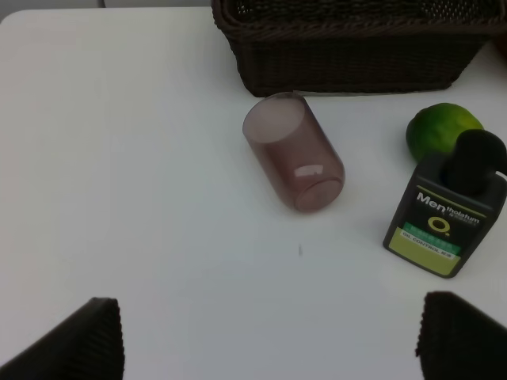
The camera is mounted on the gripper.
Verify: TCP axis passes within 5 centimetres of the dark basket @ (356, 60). no
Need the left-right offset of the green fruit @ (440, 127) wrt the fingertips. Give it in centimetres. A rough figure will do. 16 centimetres to the right
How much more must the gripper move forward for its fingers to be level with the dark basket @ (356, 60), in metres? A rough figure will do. about 0.40 metres
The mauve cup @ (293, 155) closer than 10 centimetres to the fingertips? no
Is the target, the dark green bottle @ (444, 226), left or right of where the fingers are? right
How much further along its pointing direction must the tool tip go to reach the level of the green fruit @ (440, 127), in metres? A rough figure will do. about 0.33 metres
